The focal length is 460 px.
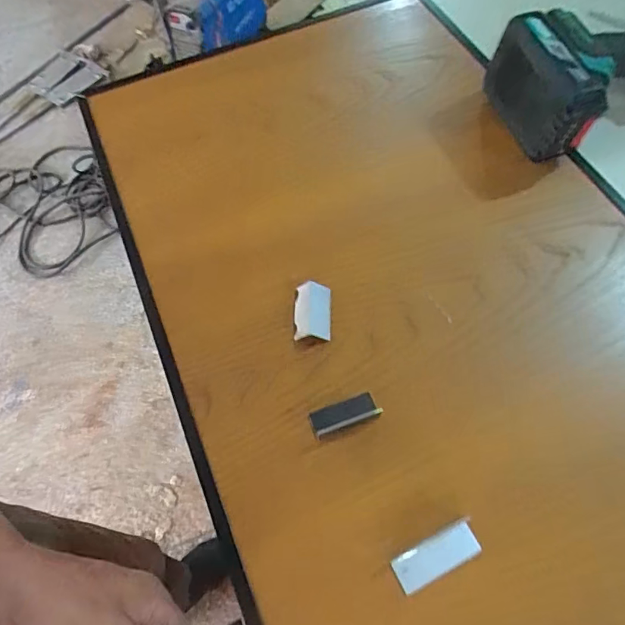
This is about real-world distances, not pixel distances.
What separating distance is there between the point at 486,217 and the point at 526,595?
276 mm

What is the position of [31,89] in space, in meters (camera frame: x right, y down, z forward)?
(-1.204, -0.954, 1.991)

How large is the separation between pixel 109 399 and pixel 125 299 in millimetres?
332

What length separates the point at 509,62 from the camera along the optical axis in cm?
41.8

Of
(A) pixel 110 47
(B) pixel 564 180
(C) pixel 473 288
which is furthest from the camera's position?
(A) pixel 110 47

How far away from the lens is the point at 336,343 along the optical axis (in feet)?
1.17

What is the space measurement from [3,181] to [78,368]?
910 mm

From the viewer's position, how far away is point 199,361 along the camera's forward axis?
35.2 centimetres

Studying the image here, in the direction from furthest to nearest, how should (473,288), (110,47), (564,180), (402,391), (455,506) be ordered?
1. (110,47)
2. (564,180)
3. (473,288)
4. (402,391)
5. (455,506)

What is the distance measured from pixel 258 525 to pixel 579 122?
385mm

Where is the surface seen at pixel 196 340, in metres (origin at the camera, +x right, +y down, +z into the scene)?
(-0.089, 0.022, 0.359)

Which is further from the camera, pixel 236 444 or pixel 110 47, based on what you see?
pixel 110 47

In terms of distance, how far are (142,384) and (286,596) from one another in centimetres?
119.9

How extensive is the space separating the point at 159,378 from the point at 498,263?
1195 mm

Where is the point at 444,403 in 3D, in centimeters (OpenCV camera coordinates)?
(9.3, 6.4, 32.8)

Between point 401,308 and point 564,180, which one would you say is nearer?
point 401,308

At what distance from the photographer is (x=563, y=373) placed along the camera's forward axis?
0.34 metres

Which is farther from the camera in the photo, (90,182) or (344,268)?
(90,182)

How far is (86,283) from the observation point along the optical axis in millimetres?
1556

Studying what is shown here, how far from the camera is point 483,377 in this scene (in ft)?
1.10

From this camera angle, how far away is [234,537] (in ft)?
0.99

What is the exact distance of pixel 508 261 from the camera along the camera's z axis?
1.239 ft

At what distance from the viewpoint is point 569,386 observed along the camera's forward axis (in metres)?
0.34
